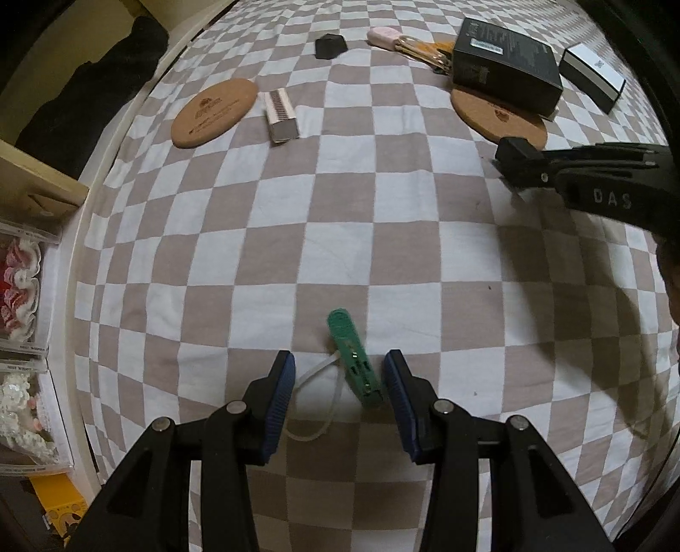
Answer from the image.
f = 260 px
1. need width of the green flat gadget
1.3 cm
